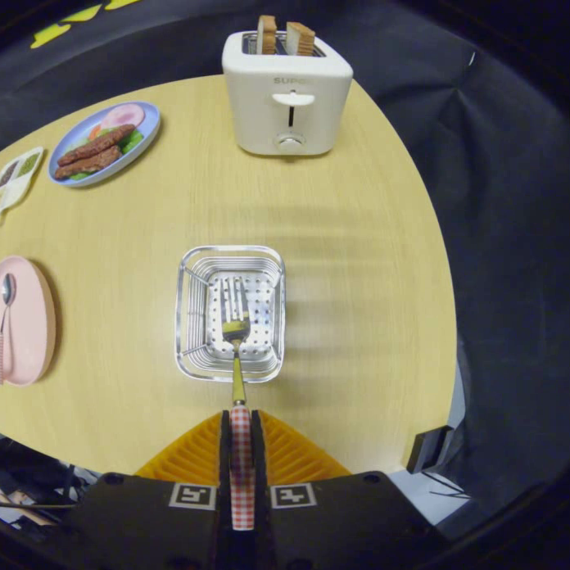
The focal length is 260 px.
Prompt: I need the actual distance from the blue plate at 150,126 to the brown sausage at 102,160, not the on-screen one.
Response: 10.1cm.

